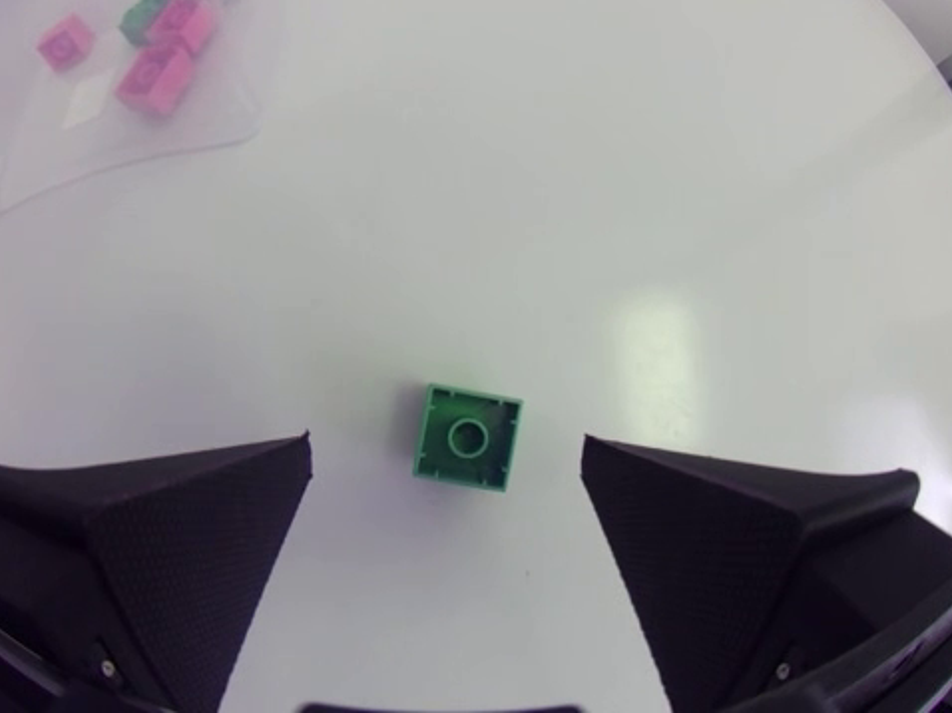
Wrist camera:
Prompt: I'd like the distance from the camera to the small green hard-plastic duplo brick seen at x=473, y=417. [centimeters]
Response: Approximately 15.1 cm

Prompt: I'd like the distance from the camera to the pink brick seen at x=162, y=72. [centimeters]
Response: Approximately 17.3 cm

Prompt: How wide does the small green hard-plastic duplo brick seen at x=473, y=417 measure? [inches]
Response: Approximately 1.2 in

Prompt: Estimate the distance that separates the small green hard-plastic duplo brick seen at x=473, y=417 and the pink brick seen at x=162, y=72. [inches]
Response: Approximately 9.1 in

